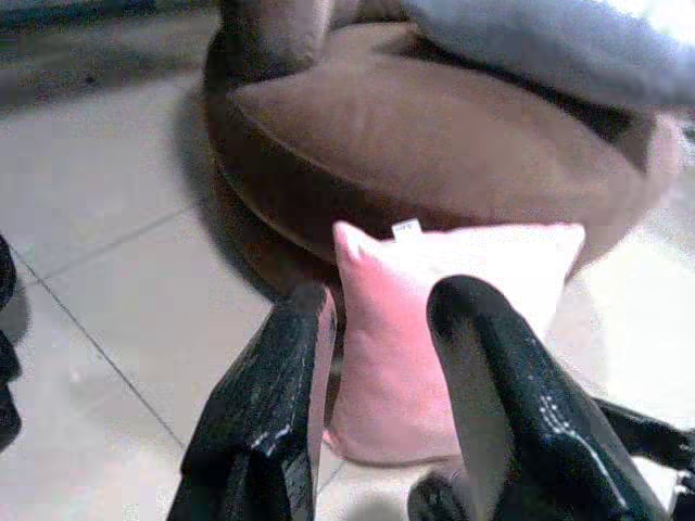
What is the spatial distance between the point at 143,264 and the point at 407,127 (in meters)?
0.55

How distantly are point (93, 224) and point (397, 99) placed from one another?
63.2 centimetres

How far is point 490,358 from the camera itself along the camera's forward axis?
69 millimetres

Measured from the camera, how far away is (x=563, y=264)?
1.652 feet

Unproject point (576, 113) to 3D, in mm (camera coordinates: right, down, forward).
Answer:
(319, -201, 615)

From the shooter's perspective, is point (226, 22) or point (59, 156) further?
point (59, 156)

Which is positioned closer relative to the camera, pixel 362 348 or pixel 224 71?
pixel 362 348

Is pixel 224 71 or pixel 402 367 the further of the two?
pixel 224 71

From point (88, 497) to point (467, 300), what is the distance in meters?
0.65

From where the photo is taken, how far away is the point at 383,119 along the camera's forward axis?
0.55 metres

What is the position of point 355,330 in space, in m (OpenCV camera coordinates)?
(0.009, 0.083, 0.506)

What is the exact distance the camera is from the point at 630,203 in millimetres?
613

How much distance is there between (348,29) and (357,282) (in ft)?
1.73

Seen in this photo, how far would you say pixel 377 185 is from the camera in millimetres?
513

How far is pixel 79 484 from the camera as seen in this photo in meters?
0.56

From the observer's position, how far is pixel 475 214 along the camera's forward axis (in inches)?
20.35

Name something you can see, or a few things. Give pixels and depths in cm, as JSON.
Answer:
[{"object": "pillow", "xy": [393, 337], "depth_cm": 47.7}]

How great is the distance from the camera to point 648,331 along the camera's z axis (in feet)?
3.12
